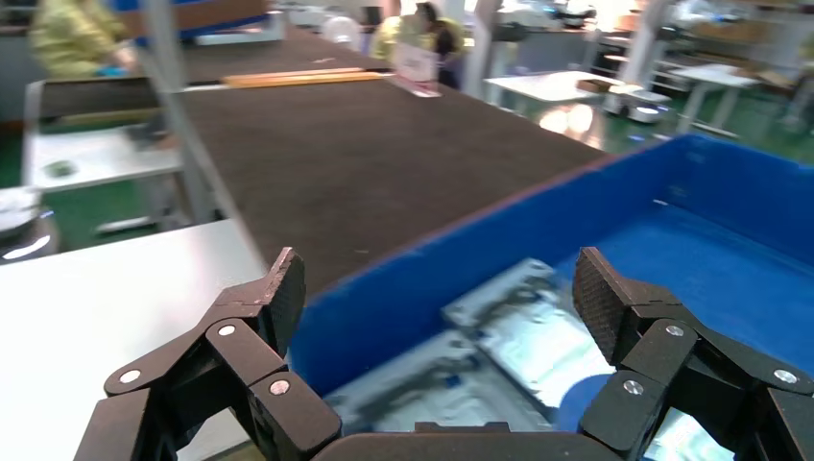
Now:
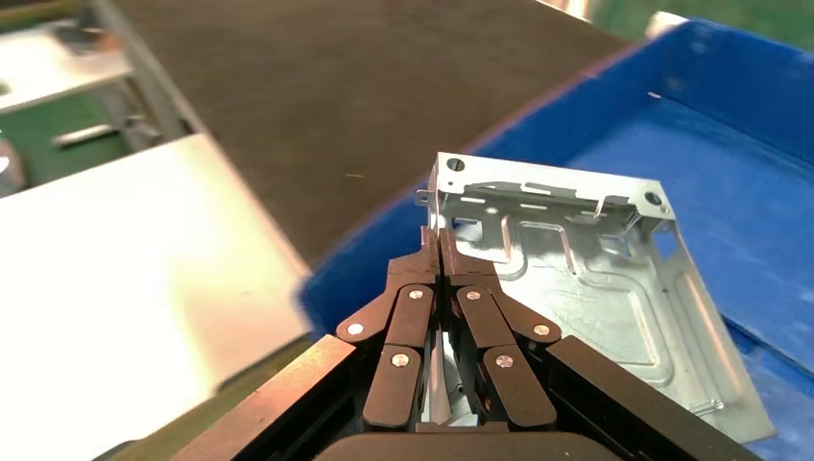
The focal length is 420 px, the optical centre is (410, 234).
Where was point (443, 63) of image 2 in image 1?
[459, 168]
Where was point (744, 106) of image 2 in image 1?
[747, 213]
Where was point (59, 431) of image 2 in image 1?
out of view
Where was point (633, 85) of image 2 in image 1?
[637, 189]
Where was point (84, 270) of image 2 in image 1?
[84, 332]
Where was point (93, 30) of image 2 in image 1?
[160, 132]
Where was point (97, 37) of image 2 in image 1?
[161, 138]
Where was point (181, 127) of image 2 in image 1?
[213, 216]
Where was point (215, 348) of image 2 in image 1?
hidden
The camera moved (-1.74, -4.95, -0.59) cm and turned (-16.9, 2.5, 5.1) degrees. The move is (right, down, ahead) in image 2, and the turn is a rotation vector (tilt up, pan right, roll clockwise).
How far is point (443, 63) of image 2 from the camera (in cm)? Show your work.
Match in image 1: (459, 168)
Lens distortion: small
With the camera's turn undone = (459, 168) rotated by (16.9, -2.5, -5.1) degrees = (432, 28)
Parallax in y = 28 - 63 = -35 px
Pixels from centre = 28 - 234 = -206 px
Depth = (focal length * move down - pixels from centre * move ahead) / parallax = (420 * (-4.95) - (-206) * (-0.59)) / (-35) = (-2079 - 121.54) / (-35) = -2200.54 / (-35) = 62.9 cm
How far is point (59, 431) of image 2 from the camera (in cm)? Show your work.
Match in image 1: out of view, so can't triangulate
Depth by eye ~ 50.3 cm
